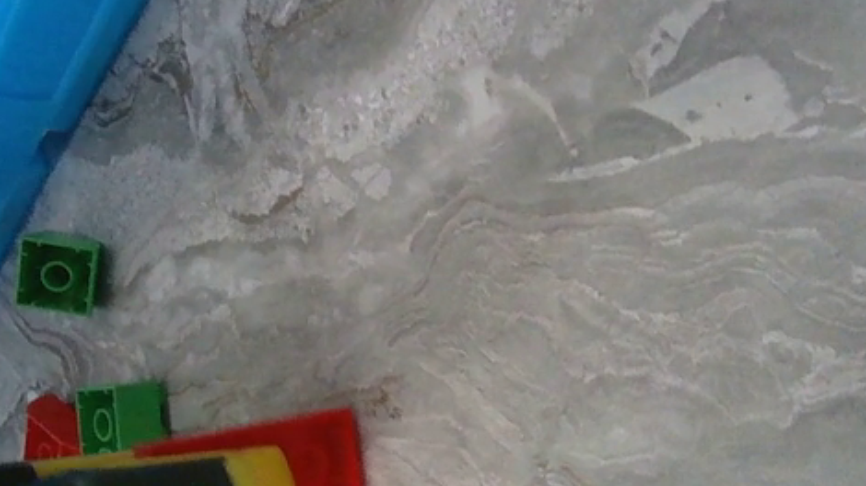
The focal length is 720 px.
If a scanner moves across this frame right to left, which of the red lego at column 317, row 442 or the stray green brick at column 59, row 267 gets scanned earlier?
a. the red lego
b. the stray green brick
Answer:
a. the red lego
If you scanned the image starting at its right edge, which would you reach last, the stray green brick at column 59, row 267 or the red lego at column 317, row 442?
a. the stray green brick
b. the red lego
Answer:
a. the stray green brick
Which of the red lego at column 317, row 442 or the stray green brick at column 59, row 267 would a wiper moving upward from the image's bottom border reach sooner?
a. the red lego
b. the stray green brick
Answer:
a. the red lego
